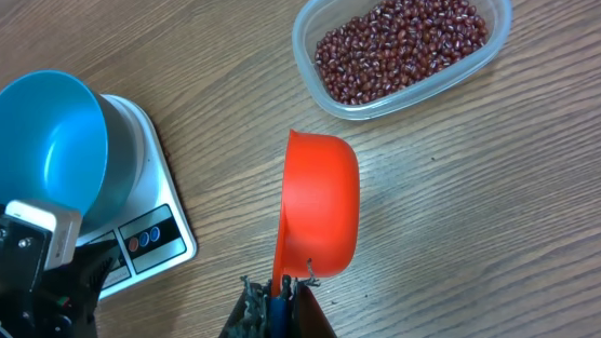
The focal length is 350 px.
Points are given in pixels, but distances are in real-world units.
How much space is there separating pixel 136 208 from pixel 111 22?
0.825 feet

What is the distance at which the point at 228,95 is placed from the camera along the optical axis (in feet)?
1.27

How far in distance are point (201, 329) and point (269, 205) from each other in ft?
0.49

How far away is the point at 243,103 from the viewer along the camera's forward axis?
1.251 feet

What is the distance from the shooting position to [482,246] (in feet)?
1.01

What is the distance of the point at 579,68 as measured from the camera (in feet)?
1.02

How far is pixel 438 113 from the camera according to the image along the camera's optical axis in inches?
13.07

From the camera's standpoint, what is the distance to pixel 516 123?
1.035ft

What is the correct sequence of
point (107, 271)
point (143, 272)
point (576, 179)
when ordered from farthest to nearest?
1. point (143, 272)
2. point (107, 271)
3. point (576, 179)

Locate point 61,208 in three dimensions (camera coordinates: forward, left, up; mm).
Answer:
(236, 166, -28)

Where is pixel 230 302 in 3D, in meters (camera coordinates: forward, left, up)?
(0.354, 0.072, -0.137)

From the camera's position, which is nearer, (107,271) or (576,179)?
(576,179)

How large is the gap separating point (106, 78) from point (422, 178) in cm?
39.0

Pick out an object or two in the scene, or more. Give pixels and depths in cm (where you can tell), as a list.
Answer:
- dark red beans (398,41): 30.5 cm
- scale (149,159): 37.1 cm
- orange scoop (320,201)

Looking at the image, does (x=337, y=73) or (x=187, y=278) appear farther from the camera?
(x=187, y=278)

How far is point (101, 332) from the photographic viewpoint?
0.39 meters

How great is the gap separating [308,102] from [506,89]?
18.2 centimetres

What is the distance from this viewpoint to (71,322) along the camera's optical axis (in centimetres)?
23.2
